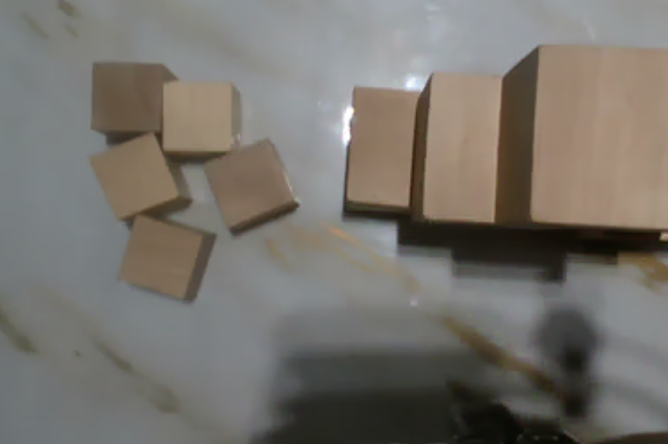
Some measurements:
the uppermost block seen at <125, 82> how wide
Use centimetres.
2.9 centimetres
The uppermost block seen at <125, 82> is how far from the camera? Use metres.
0.336 metres
